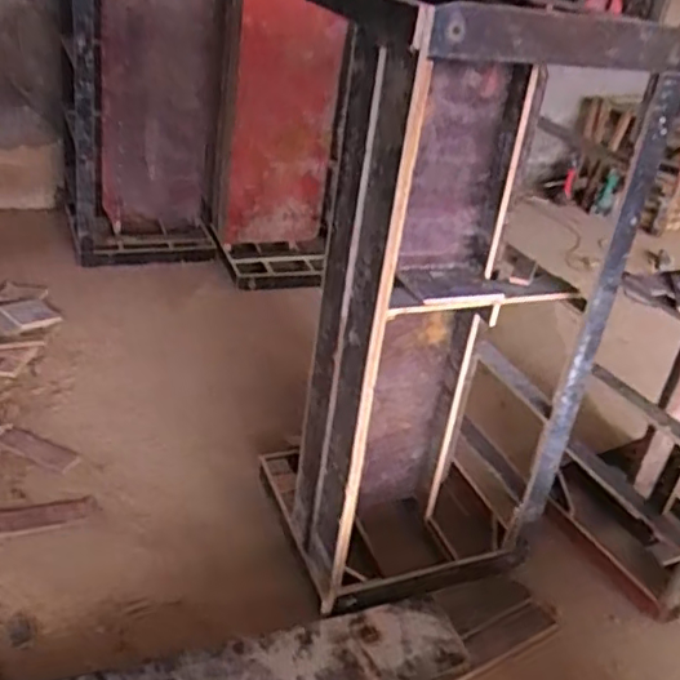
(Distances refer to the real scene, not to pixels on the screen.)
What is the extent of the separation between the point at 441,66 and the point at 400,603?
1.217 m

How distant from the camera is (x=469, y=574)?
191.6 cm

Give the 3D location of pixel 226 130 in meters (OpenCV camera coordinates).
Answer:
(-0.373, -0.687, 2.403)

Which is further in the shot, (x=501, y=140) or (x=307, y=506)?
(x=307, y=506)

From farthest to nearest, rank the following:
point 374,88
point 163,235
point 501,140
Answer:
point 163,235
point 501,140
point 374,88

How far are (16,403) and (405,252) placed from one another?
4.244 ft

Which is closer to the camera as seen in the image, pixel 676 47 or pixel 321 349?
pixel 676 47

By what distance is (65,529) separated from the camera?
1.820m

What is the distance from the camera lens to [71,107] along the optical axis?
2.042 m

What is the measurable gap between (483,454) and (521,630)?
0.475 metres

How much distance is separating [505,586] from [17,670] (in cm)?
114.2

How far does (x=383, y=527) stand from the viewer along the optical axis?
1913 millimetres

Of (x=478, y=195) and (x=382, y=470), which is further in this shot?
(x=382, y=470)

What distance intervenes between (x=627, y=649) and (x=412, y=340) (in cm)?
89.4

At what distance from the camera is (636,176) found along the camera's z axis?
4.547 feet

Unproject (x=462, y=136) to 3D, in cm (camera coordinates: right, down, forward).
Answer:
(24.6, -41.0, 147.2)

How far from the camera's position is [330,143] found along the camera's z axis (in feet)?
8.954

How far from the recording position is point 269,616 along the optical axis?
1.731 m

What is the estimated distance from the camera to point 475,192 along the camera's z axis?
5.005ft

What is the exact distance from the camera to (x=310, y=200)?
9.565ft

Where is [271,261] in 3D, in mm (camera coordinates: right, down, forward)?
(-271, -312, 2909)

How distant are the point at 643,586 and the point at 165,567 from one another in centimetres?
121.0

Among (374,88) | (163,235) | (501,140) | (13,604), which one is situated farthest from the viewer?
(163,235)
